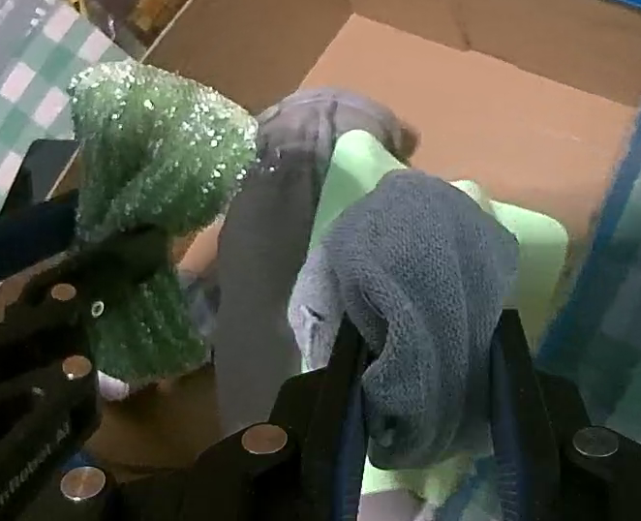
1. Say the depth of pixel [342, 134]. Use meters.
0.278 m.
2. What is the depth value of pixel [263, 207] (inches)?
10.8 in.
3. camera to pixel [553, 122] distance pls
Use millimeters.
310 mm.
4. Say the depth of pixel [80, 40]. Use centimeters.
49.4 cm.
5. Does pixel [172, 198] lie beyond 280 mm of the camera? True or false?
False.
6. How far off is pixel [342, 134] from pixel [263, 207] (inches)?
2.0 in.
